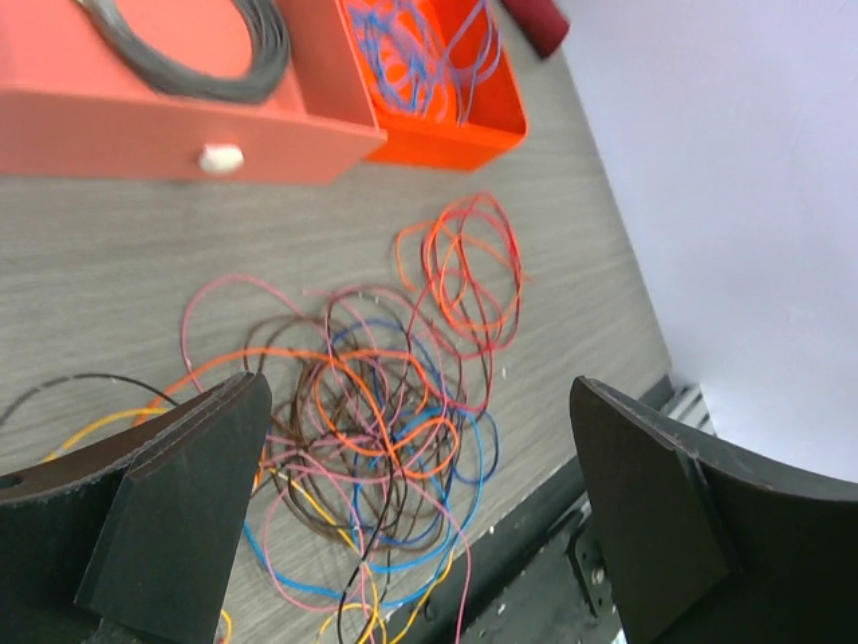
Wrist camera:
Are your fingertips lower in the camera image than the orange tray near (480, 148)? Yes
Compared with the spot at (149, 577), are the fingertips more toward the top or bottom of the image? Top
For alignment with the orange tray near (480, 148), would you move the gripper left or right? Right
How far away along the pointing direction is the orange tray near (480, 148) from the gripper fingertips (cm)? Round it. 29 centimetres
